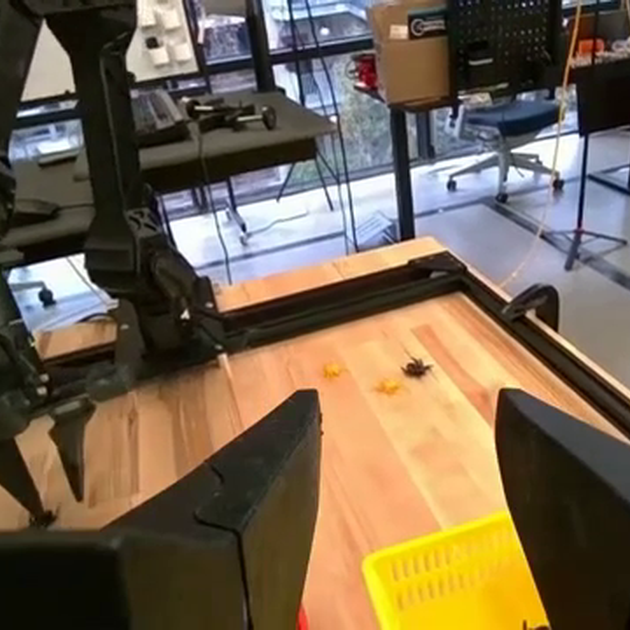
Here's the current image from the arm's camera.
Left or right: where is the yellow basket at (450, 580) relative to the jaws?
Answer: The yellow basket at (450, 580)? right.
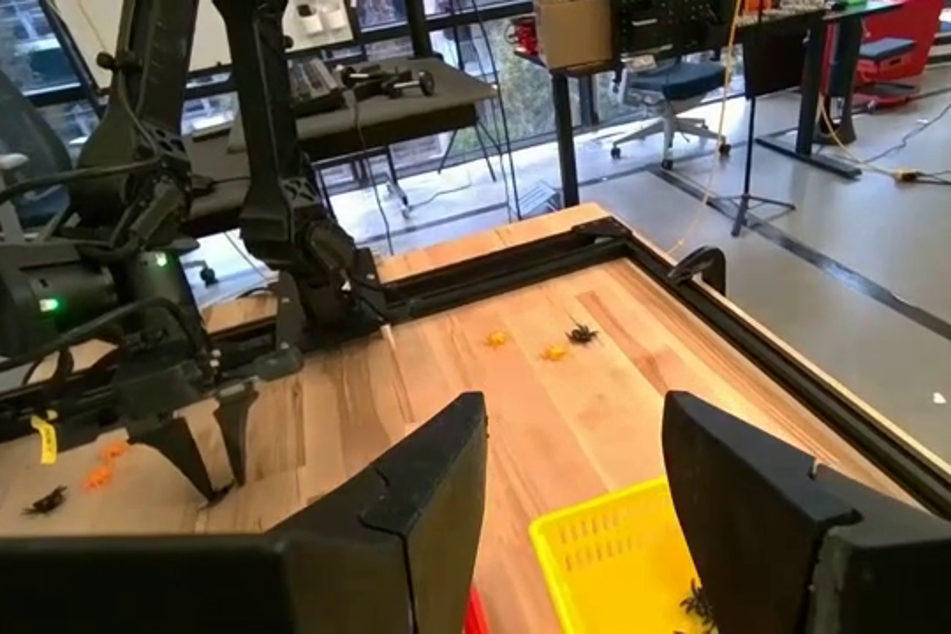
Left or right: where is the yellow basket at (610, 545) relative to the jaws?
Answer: The yellow basket at (610, 545)? right.
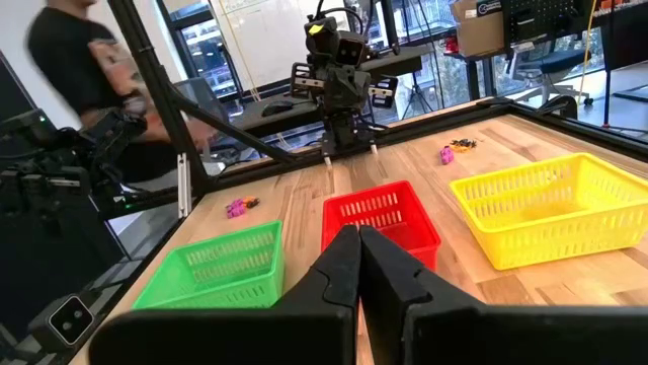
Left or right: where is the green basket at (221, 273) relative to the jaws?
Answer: The green basket at (221, 273)? left.
